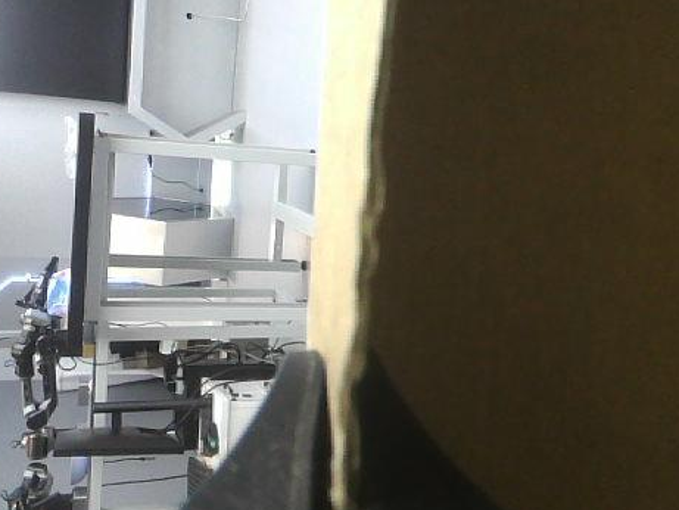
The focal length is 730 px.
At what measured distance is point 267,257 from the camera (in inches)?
141.85

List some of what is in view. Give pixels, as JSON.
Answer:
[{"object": "box", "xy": [597, 190]}]

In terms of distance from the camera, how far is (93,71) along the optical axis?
4.463 meters

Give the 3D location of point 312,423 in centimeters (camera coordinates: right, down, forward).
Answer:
(-0.3, 2.1, 9.4)

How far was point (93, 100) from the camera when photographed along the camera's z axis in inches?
176.84

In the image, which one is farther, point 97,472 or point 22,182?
point 22,182

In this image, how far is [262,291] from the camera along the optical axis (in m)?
3.447

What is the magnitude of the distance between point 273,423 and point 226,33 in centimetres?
475.1

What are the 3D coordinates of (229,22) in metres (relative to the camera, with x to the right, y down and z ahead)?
(-0.705, -1.485, 4.569)

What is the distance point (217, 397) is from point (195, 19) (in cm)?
289.0

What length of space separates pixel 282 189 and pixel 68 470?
1518 millimetres

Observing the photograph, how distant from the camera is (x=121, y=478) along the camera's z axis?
305.9cm

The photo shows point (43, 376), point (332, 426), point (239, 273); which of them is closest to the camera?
point (332, 426)

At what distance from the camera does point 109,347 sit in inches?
111.40

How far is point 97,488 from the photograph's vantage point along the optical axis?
2793 millimetres

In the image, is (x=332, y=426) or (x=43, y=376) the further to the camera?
(x=43, y=376)

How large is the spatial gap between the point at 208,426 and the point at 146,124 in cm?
258.0

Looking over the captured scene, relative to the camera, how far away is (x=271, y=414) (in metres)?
0.095
